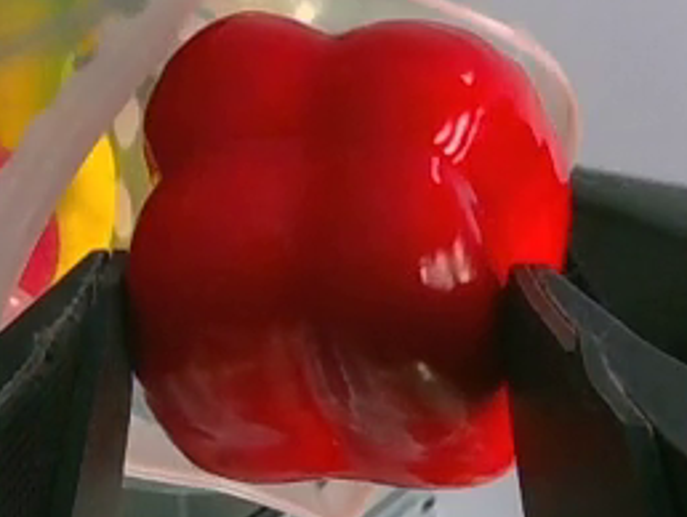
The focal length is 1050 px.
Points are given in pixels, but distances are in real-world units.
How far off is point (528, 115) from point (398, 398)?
42mm

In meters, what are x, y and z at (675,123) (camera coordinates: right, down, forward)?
(0.230, -0.093, 0.718)

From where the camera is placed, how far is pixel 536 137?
5.67 inches

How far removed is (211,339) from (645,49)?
0.65 metres

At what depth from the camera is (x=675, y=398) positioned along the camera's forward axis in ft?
0.30

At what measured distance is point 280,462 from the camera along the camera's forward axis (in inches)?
5.66

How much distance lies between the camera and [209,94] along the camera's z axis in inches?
5.43

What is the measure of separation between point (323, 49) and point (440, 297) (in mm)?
38

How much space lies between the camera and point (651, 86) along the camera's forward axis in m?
0.72

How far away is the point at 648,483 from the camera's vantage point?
8.2 cm

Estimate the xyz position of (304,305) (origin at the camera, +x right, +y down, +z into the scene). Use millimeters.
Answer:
(-5, 6, 130)

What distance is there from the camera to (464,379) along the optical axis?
0.13 m

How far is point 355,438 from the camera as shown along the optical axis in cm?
14.0

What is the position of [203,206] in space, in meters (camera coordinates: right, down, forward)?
(-0.018, -0.007, 0.132)

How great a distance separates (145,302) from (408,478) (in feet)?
0.15

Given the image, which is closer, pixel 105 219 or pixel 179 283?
pixel 179 283

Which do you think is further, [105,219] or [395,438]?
[105,219]

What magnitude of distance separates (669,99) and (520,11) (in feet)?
0.41

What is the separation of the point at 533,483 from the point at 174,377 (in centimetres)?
4.6

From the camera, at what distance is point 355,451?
5.63 inches
